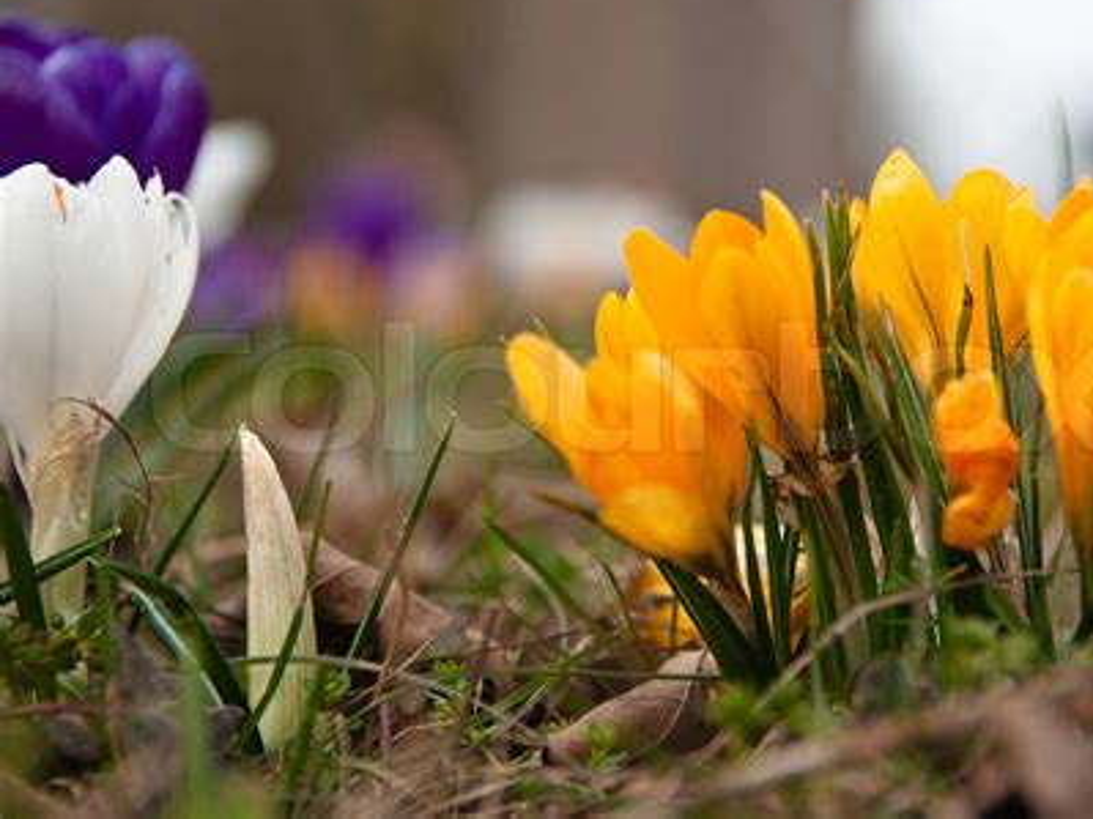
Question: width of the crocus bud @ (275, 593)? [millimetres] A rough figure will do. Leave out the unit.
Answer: 8

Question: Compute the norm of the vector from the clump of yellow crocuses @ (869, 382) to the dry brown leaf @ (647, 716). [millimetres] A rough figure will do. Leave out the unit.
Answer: 59

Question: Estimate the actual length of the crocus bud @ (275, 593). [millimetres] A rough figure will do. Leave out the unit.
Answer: 43

